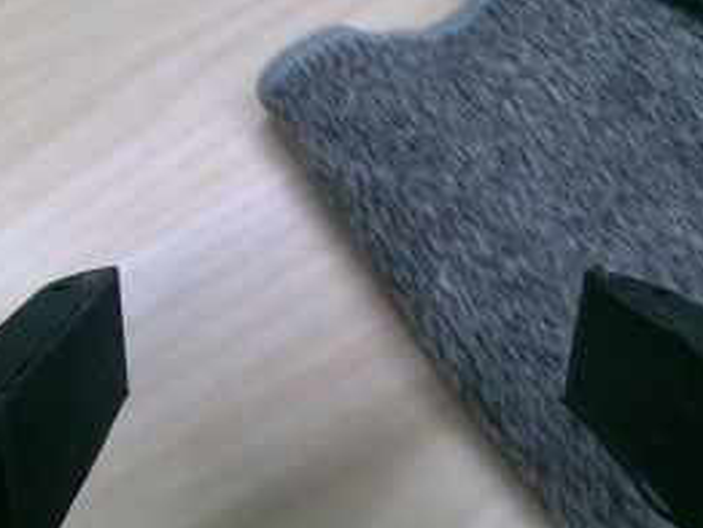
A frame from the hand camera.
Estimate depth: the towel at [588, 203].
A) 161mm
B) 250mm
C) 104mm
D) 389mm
A)
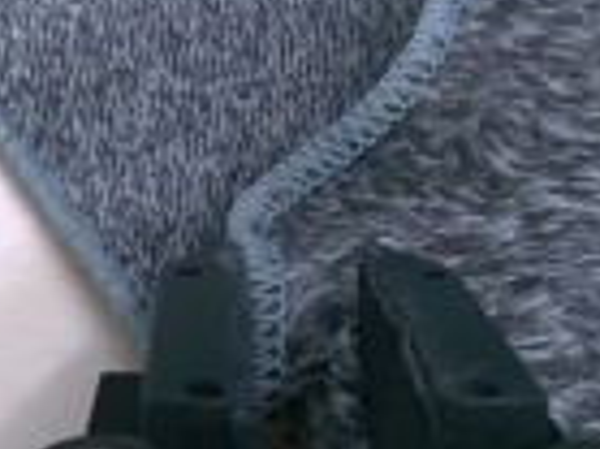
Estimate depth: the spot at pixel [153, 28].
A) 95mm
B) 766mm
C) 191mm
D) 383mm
C)
